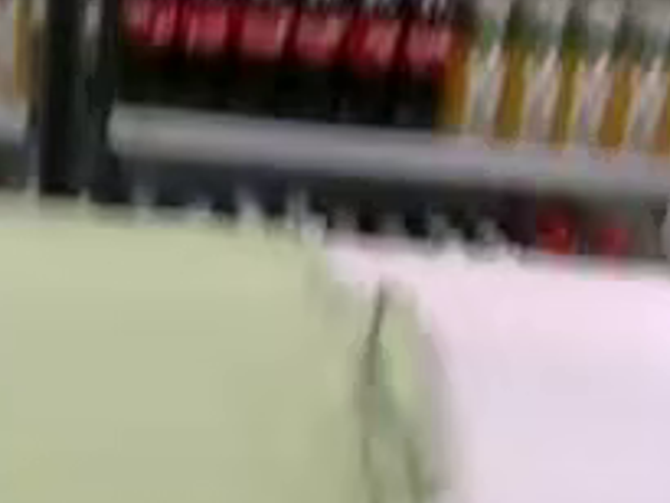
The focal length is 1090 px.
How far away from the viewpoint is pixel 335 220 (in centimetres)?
146.3

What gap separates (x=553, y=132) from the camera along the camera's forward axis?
1.465m

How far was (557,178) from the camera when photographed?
147.4 centimetres

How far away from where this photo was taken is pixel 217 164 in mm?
1435

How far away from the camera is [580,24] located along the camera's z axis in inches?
56.07

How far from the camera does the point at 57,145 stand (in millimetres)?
1352

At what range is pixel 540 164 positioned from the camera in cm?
145.3

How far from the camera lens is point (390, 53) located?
4.626 feet

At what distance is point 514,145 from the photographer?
4.798 ft
